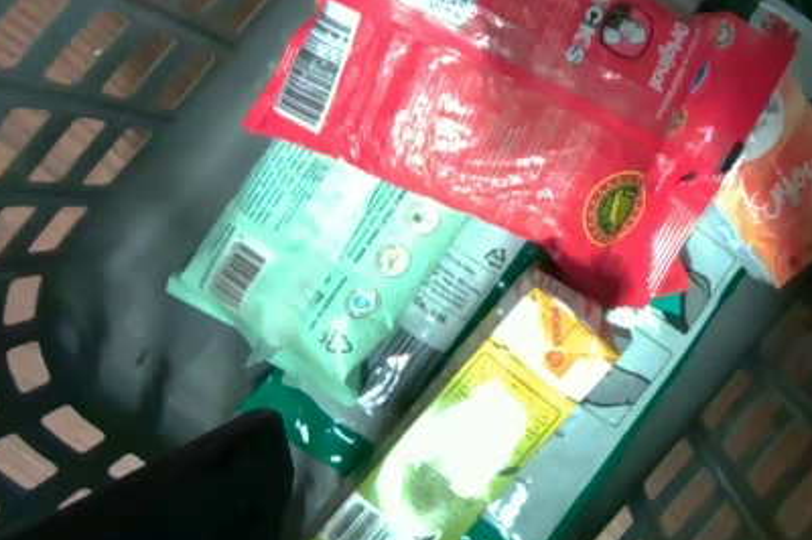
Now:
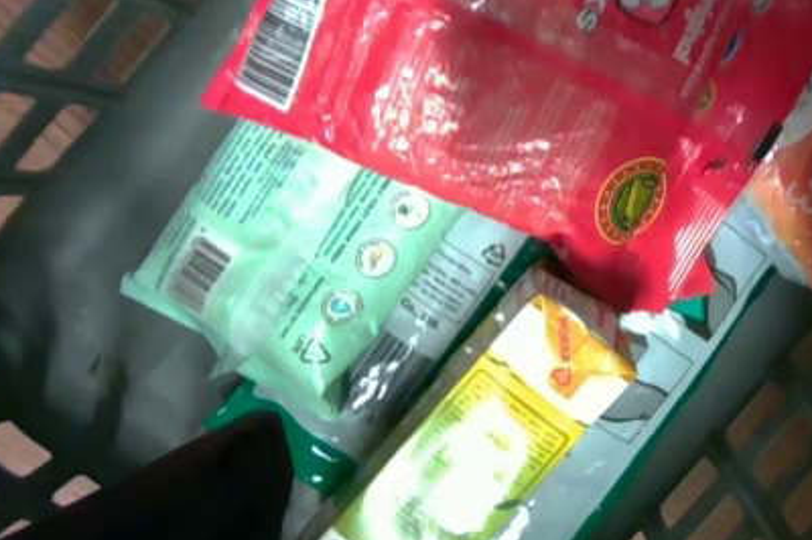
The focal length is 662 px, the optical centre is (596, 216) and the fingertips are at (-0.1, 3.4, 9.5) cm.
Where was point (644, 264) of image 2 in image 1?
[627, 264]
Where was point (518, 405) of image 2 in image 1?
[517, 383]
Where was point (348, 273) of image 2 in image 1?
[368, 272]
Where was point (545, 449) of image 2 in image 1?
[540, 422]
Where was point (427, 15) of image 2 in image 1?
[439, 51]
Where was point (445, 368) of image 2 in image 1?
[452, 358]
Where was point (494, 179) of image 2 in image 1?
[496, 190]
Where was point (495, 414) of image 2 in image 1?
[497, 391]
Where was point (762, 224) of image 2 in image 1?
[730, 229]
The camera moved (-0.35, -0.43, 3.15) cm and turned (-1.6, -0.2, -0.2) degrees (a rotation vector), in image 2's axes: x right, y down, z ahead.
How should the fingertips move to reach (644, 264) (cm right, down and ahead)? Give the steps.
Same point in image 1: (627, 264)
Lens distortion: small
Without the rotation = (627, 264) rotated by (1.6, 0.2, 0.2) degrees = (629, 246)
Disparity in y = 246 - 264 = -18 px
Pixels from centre = 246 - 216 = 30 px
Depth = (focal length * move down - pixels from centre * move ahead) / disparity = (662 * (-0.43) - 30 * 3.15) / (-18) = (-284.66 - 94.5) / (-18) = -379.16 / (-18) = 21.1 cm
Right of the camera = (x - centre x) * depth / focal length = (644 - 596) * 21.1 / 662 = 1.5 cm
Down from the camera = (y - centre y) * depth / focal length = (264 - 216) * 21.1 / 662 = 1.5 cm
Offset = (right, down, depth) - fingertips = (1.5, 1.5, 21.1) - (-0.1, 3.4, 9.5) = (1.6, -1.9, 11.6) cm
If I closed now, would that point be between the fingertips? no
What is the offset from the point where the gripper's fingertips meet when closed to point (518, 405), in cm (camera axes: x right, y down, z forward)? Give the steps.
Same point in image 1: (517, 383)
Lens distortion: small
Without the rotation = (517, 383) rotated by (1.6, 0.2, 0.2) degrees = (519, 363)
Disparity in y = 363 - 405 = -42 px
Pixels from centre = 363 - 216 = 147 px
Depth = (focal length * move down - pixels from centre * move ahead) / disparity = (662 * (-0.43) - 147 * 3.15) / (-42) = (-284.66 - 463.05) / (-42) = -747.71 / (-42) = 17.8 cm
Right of the camera = (x - centre x) * depth / focal length = (518 - 596) * 17.8 / 662 = -2.1 cm
Down from the camera = (y - centre y) * depth / focal length = (405 - 216) * 17.8 / 662 = 5.1 cm
Offset = (right, down, depth) - fingertips = (-2.1, 5.1, 17.8) - (-0.1, 3.4, 9.5) = (-2.0, 1.7, 8.3) cm
If I closed now, would that point be between the fingertips? no
